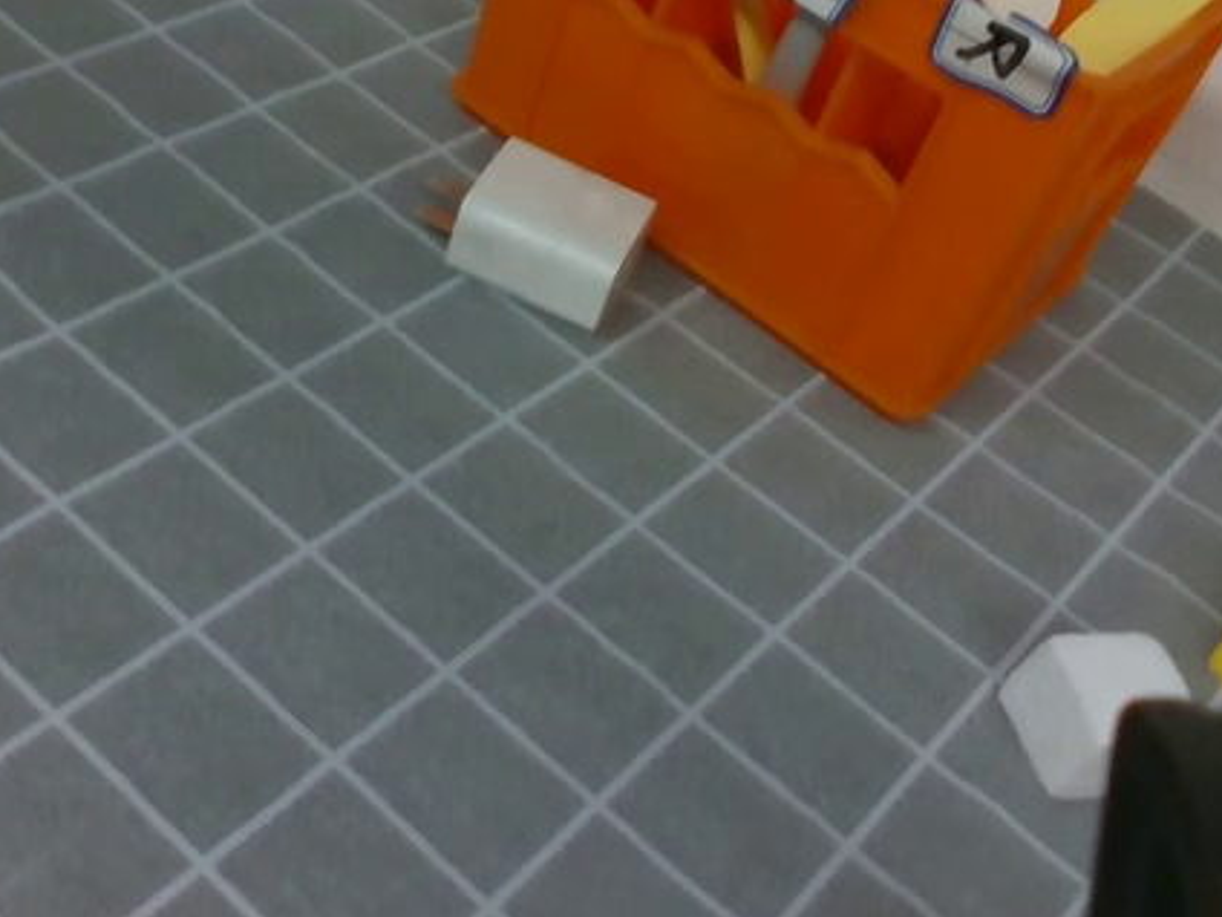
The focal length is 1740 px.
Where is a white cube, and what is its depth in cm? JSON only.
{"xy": [1067, 696], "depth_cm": 47.8}
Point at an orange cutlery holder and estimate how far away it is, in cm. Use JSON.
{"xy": [900, 217], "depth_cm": 53.6}
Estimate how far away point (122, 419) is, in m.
0.497
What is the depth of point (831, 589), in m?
0.523
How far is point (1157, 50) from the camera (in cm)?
49.8
